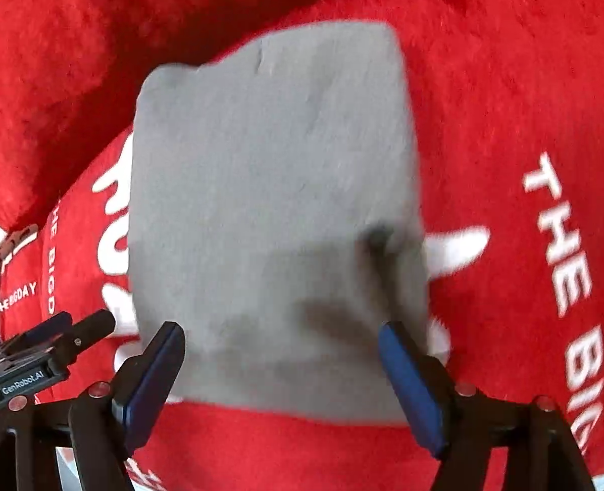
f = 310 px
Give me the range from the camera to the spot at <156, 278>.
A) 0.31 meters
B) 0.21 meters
B)

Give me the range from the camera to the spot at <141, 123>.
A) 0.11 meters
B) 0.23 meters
B)

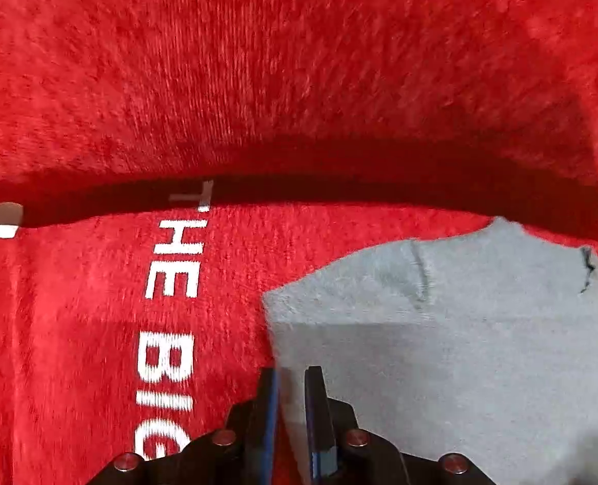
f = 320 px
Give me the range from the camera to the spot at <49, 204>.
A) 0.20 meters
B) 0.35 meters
A)

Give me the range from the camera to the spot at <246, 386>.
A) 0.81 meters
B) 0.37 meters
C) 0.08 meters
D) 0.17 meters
D)

